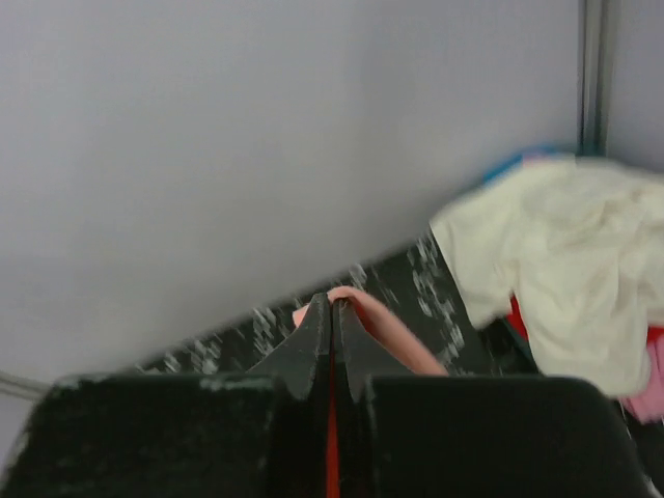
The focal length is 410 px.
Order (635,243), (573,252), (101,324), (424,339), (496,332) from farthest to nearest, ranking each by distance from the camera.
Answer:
(101,324) > (424,339) > (496,332) > (573,252) > (635,243)

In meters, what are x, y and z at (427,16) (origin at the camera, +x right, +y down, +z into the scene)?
(0.103, -0.267, 0.453)

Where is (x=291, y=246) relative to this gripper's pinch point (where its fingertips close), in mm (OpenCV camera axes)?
(-77, -32, 558)

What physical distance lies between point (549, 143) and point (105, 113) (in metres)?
0.627

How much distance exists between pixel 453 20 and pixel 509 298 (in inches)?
13.47

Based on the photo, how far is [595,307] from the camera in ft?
1.431

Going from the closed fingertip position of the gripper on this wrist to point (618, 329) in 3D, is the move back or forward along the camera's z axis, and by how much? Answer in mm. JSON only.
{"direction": "forward", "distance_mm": 266}

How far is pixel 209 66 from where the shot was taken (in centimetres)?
44.9

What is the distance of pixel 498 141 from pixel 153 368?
2.690 feet

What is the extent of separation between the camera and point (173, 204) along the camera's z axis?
1.919ft

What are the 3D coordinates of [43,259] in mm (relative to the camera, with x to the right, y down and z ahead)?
(-450, 10, 617)

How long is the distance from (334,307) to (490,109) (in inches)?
20.96

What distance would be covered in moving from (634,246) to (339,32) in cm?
39.4

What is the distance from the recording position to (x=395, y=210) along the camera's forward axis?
27.08 inches

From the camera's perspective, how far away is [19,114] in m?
0.446

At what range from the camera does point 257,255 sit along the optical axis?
0.707 metres

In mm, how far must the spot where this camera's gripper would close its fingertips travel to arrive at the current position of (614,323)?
401

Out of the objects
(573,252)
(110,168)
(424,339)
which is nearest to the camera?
(573,252)

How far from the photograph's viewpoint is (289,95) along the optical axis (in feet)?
1.618

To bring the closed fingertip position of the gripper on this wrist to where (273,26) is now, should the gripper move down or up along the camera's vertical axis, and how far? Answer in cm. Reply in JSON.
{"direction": "up", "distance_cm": 26.2}

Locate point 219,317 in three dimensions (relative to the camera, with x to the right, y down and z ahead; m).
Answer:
(-0.241, 0.133, 0.836)

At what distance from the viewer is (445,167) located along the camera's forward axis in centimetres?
63.5

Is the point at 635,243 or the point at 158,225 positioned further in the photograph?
the point at 158,225

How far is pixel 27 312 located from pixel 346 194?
595 mm

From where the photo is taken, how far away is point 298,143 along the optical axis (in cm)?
54.8

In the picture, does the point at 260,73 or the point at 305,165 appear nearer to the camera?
the point at 260,73
